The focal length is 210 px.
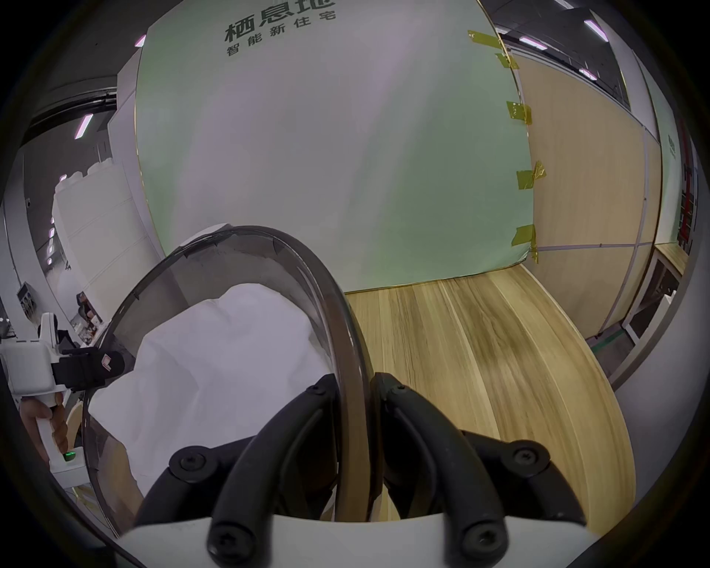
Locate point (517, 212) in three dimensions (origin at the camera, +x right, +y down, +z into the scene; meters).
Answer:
(0.431, -0.191, 0.428)

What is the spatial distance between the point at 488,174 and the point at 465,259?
0.750ft

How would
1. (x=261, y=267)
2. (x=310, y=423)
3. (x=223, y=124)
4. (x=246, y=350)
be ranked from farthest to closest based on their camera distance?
(x=223, y=124) > (x=261, y=267) > (x=246, y=350) > (x=310, y=423)

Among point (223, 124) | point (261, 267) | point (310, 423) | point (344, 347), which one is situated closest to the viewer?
point (310, 423)

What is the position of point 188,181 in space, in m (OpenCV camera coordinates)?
(-0.466, -0.289, 0.417)

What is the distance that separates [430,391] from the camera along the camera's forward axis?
1.008 feet

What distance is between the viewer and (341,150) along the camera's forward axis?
1.309 ft

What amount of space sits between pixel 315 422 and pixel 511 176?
24.12 inches

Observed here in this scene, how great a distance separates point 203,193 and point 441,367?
2.286ft

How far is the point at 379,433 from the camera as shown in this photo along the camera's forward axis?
0.246 feet

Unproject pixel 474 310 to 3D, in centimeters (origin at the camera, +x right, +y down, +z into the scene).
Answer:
(26.9, 5.9, 42.5)

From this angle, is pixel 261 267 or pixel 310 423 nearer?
pixel 310 423

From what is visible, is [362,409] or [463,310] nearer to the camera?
[362,409]

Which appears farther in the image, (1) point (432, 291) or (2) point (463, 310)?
(1) point (432, 291)

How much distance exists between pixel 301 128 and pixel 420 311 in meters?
0.50

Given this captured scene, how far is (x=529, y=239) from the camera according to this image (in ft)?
1.50

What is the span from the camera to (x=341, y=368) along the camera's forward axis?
9.3 cm

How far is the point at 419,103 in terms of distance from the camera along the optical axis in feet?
1.10

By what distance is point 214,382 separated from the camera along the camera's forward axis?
161mm

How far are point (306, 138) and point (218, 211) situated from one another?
0.980ft

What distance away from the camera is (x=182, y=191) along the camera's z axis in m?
0.43

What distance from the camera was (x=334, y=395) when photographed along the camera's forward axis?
0.08 meters

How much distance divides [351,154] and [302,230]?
8.38 inches
